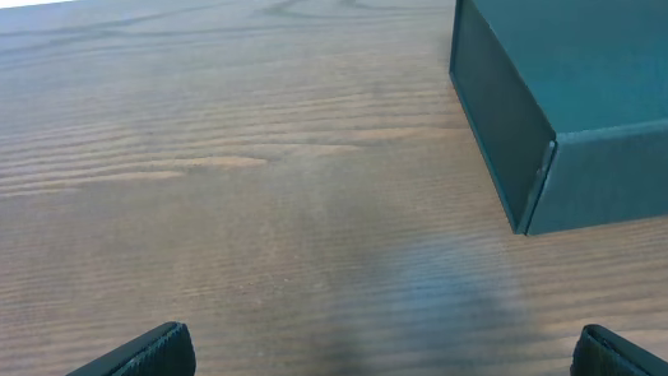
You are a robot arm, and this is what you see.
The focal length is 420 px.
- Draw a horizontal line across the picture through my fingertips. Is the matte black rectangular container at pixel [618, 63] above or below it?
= above
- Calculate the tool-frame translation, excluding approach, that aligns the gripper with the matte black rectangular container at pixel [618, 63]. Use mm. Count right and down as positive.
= 132, -40
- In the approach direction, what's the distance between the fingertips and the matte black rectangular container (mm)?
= 165
